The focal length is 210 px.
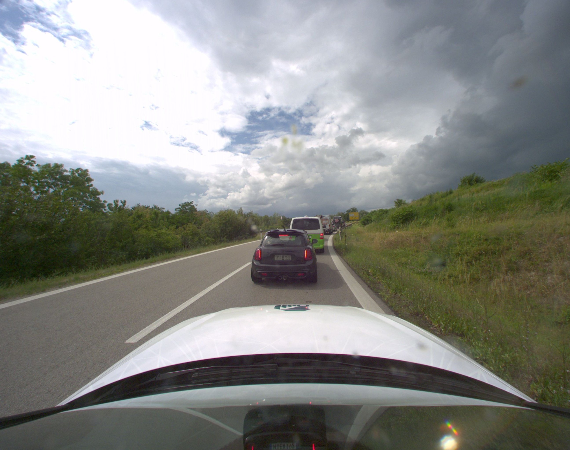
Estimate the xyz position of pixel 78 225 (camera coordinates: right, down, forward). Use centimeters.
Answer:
(-1049, 9, 1061)

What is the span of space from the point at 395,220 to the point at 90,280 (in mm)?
25590

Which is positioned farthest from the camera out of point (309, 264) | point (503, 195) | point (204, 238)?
point (204, 238)

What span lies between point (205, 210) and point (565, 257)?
82.0 meters

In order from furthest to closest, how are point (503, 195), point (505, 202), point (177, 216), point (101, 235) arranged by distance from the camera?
point (177, 216), point (503, 195), point (505, 202), point (101, 235)

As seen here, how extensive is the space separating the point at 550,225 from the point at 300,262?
26.7 feet

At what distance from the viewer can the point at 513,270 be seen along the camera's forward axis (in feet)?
19.0

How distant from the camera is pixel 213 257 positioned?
10.5 metres

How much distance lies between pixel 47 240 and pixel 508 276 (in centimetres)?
1693

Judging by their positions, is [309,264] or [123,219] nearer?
[309,264]

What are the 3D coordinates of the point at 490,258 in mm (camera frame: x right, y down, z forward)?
(6275, 1081, 6646)

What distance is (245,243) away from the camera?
1820cm

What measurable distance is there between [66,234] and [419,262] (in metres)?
15.8

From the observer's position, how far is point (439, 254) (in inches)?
340

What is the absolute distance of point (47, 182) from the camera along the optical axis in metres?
16.8

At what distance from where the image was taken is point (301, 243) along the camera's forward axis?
545 cm

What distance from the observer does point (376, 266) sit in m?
6.36

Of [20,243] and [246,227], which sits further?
[246,227]

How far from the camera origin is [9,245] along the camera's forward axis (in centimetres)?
812

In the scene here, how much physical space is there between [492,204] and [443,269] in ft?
38.5

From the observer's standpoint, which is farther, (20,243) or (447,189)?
(447,189)

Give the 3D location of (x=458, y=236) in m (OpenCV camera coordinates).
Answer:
(7.09, 0.51, 8.92)

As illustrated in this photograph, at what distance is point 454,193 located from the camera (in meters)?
29.0
